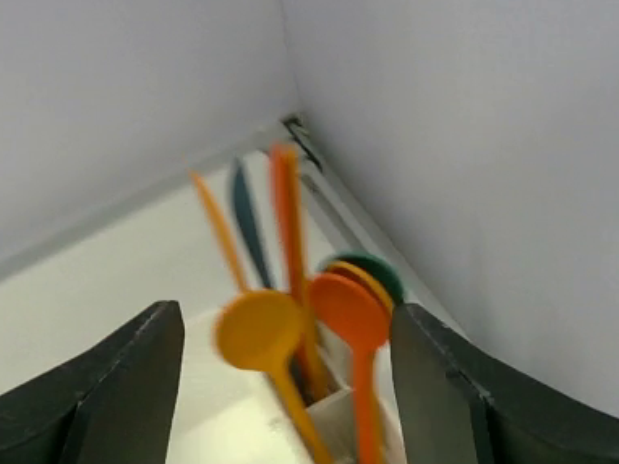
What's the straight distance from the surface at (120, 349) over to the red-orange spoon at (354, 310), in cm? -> Roughly 16.6 cm.
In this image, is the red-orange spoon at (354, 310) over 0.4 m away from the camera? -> No
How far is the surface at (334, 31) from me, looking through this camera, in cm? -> The depth is 46.2 cm.
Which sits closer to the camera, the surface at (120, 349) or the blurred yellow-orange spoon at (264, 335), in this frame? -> The surface at (120, 349) is in front.
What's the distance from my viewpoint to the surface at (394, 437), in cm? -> About 29.6 cm from the camera.
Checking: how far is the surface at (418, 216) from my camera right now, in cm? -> Approximately 48.2 cm.
